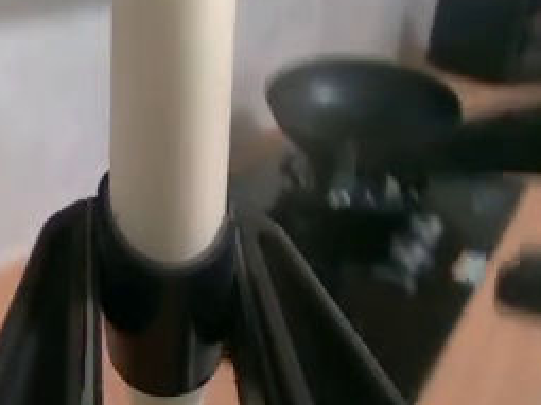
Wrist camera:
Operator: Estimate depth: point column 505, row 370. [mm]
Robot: 788
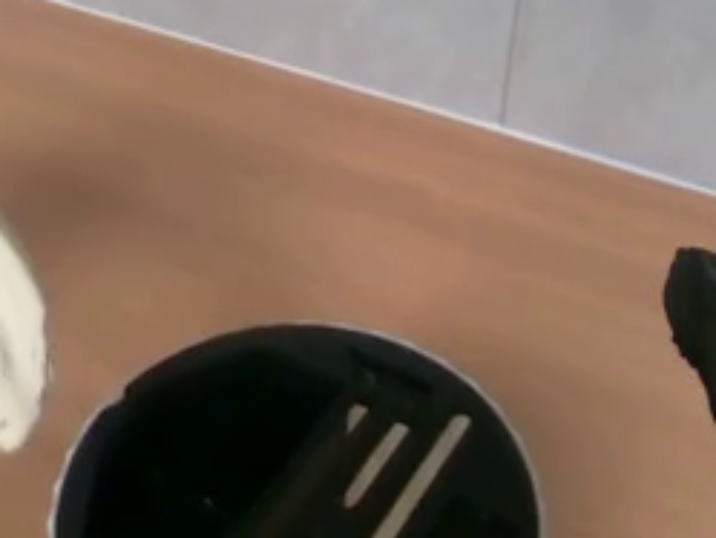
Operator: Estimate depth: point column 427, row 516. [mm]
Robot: 280
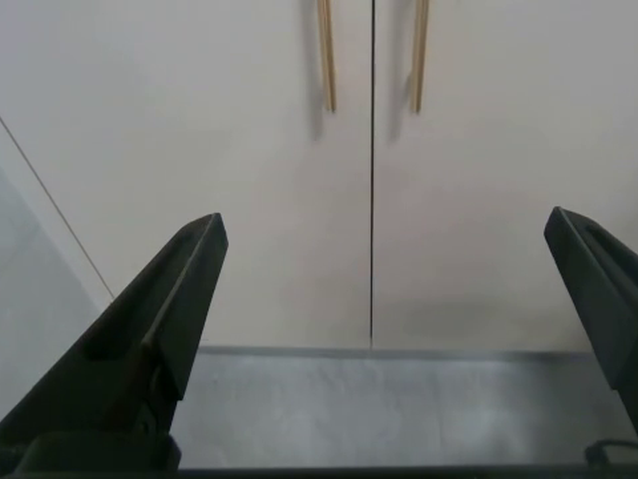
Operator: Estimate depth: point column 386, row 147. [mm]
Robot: 485
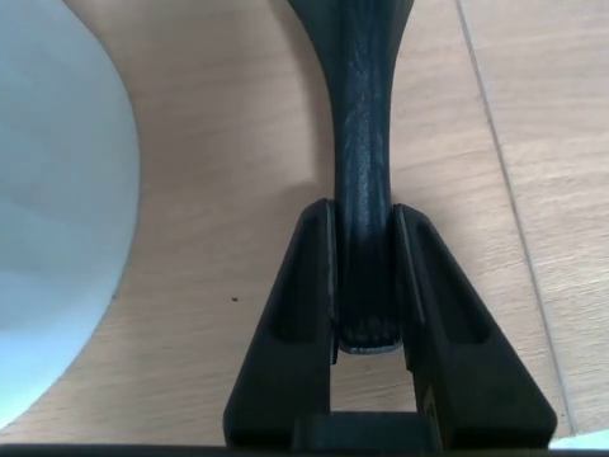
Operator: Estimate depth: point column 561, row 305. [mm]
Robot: 143
